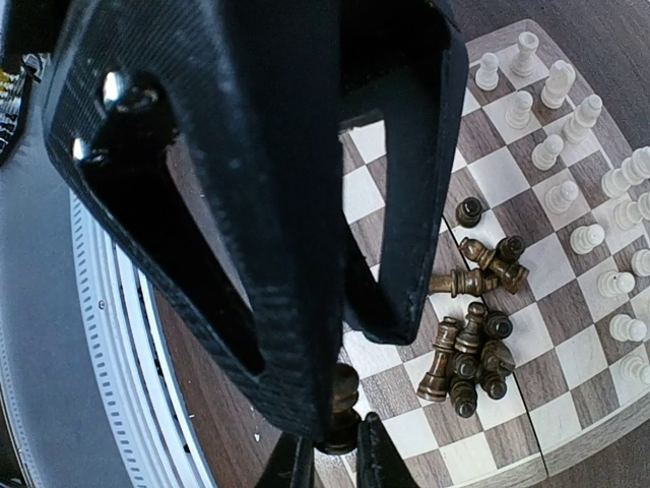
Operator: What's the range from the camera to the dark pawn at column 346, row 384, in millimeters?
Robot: Depth: 81 millimeters.
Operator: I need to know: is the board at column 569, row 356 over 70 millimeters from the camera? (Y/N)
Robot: Y
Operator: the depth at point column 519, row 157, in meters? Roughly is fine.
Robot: The depth is 0.19 meters.
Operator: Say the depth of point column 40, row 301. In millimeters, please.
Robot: That's 366 millimeters.
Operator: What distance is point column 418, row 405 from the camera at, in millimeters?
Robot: Depth: 188 millimeters.
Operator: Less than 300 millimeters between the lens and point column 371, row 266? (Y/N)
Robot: Y
